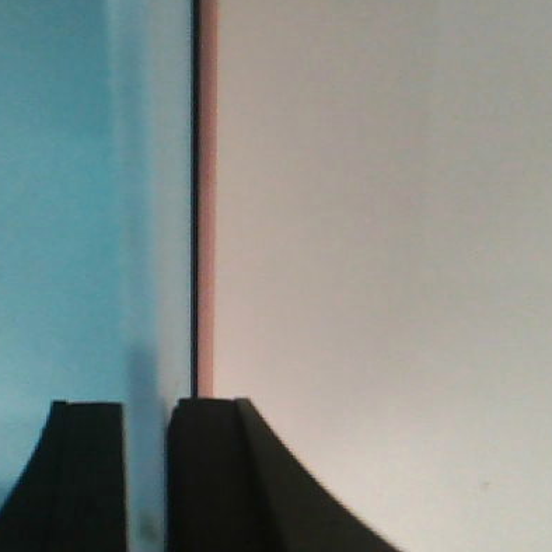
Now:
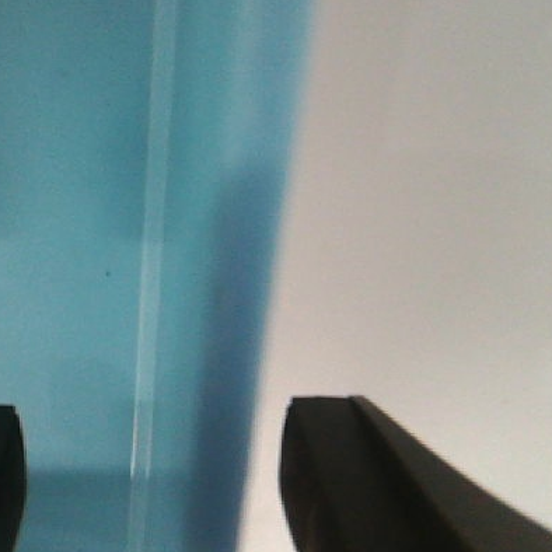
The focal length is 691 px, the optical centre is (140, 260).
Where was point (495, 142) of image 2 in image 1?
[452, 201]
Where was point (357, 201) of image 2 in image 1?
[362, 241]
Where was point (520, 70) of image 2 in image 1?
[464, 155]
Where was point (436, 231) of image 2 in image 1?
[418, 261]
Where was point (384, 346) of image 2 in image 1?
[389, 343]
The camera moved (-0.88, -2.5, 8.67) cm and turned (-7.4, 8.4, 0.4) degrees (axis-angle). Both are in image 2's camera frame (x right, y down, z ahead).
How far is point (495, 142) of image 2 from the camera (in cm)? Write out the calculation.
Match in image 1: (452, 201)
Lens distortion: small
With the camera's turn undone = (452, 201) rotated by (7.4, -8.4, -0.4) degrees = (341, 113)
Shift in x = 341 - 495 = -154 px
Pixels from centre = 341 - 140 = 201 px
Depth = (focal length * move right - pixels from centre * move ahead) / shift = (691 * (-0.88) - 201 * 8.67) / (-154) = (-608.08 - 1742.67) / (-154) = -2350.75 / (-154) = 15.3 cm
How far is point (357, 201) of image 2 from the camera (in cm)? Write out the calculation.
Match in image 1: (362, 241)
Lens distortion: small
With the camera's turn undone = (362, 241) rotated by (7.4, -8.4, -0.4) degrees = (256, 152)
Shift in x = 256 - 357 = -101 px
Pixels from centre = 256 - 140 = 116 px
Depth = (focal length * move right - pixels from centre * move ahead) / shift = (691 * (-0.88) - 116 * 8.67) / (-101) = (-608.08 - 1005.72) / (-101) = -1613.8 / (-101) = 16.0 cm
